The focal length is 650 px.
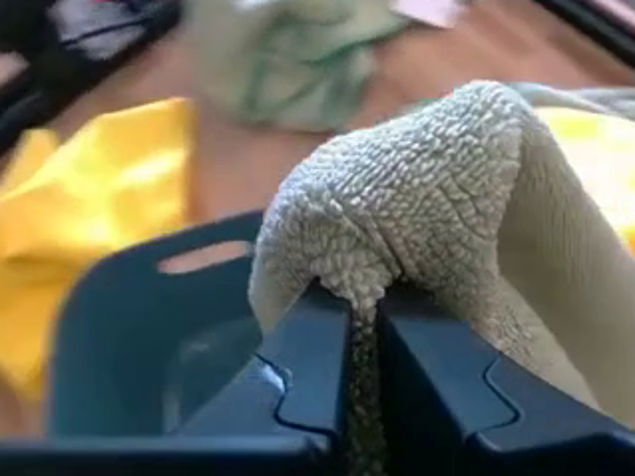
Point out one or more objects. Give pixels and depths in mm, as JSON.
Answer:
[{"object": "pale green towel", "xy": [415, 249], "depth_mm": 100}]

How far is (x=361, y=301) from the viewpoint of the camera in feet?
0.313

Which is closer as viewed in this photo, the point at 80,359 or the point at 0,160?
the point at 80,359

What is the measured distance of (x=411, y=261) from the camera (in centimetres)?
10.0

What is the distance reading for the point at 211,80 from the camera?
56.0 centimetres

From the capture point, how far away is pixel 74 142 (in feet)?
1.864

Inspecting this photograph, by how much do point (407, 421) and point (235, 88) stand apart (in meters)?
0.501

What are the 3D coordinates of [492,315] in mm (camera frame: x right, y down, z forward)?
(29, 13, 110)

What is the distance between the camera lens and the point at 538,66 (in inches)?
20.06

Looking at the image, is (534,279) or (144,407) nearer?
(534,279)

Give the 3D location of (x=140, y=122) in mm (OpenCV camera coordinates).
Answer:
(-164, -107, 595)

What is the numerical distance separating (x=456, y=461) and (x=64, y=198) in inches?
19.84

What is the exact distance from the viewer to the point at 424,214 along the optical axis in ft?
0.328

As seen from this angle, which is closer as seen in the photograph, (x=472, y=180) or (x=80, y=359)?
(x=472, y=180)

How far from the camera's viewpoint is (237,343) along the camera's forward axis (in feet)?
1.583

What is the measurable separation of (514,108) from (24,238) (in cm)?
45.4

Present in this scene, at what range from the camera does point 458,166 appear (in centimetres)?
10.3

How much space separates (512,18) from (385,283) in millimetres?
503
